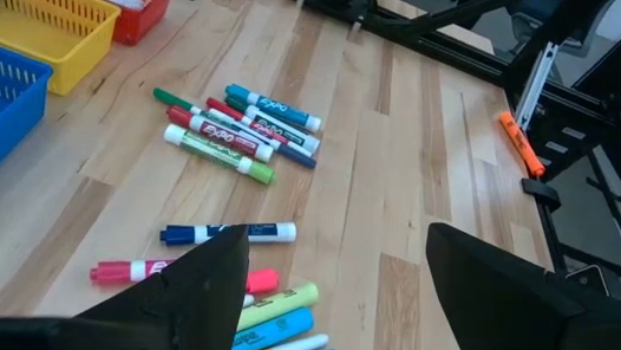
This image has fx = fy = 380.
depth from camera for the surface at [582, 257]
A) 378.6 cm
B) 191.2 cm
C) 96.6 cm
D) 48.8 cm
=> B) 191.2 cm
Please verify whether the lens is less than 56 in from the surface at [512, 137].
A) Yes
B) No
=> A) Yes
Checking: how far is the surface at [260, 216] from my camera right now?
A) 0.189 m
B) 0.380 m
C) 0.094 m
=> B) 0.380 m
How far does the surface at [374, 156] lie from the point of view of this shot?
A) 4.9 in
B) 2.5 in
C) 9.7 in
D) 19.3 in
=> D) 19.3 in
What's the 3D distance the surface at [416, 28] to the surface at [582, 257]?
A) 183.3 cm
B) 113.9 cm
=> A) 183.3 cm
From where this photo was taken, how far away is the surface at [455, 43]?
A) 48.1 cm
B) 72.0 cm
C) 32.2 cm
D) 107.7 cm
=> B) 72.0 cm
